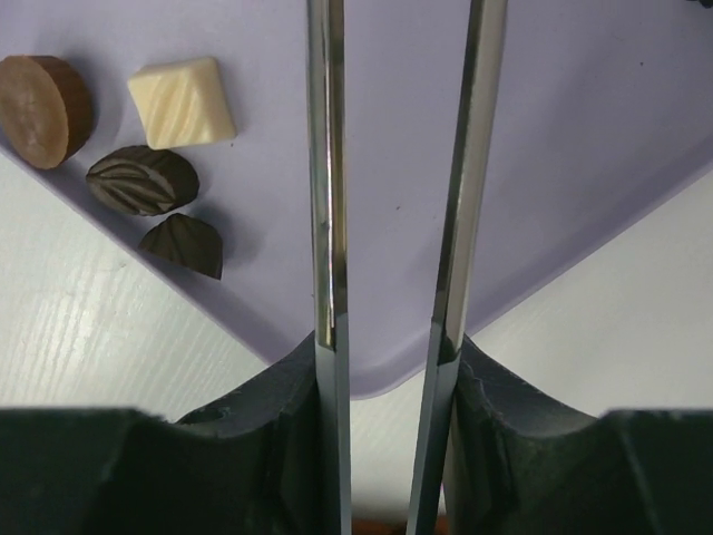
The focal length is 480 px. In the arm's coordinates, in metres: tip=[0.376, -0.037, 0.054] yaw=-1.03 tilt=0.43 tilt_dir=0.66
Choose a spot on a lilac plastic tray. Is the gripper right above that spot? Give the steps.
Lilac plastic tray: pixel (648, 83)
Going straight down, the gripper lands at: (394, 263)
Error right in the picture: about 0.081 m
Error up in the picture: about 0.067 m
Picture right, in the arm's axes = (cos(yaw), sin(yaw)) = (cos(-1.03), sin(-1.03)) = (0.515, -0.857)
Picture up, in the arm's axes = (-sin(yaw), cos(yaw)) = (0.857, 0.515)
Move = error right * picture right + error up * picture up = 0.081 * (0.515, -0.857) + 0.067 * (0.857, 0.515) = (0.099, -0.035) m
Goal = tip + move = (0.376, -0.037) + (0.099, -0.035) = (0.475, -0.072) m
Length of the move = sqrt(0.099^2 + (-0.035)^2) = 0.105 m
Lined up (within 0.02 m)? 0.105 >= 0.02, so no
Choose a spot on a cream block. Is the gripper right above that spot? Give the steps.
Cream block: pixel (176, 89)
Going straight down, the gripper lands at: (394, 263)
Error right in the picture: about -0.067 m
Error up in the picture: about 0.065 m
Picture right, in the arm's axes = (cos(yaw), sin(yaw)) = (cos(-1.03), sin(-1.03)) = (0.515, -0.857)
Picture up, in the arm's axes = (-sin(yaw), cos(yaw)) = (0.857, 0.515)
Move = error right * picture right + error up * picture up = -0.067 * (0.515, -0.857) + 0.065 * (0.857, 0.515) = (0.021, 0.091) m
Goal = tip + move = (0.376, -0.037) + (0.021, 0.091) = (0.397, 0.054) m
Length of the move = sqrt(0.021^2 + 0.091^2) = 0.093 m
Lined up (within 0.02 m)? 0.093 >= 0.02, so no
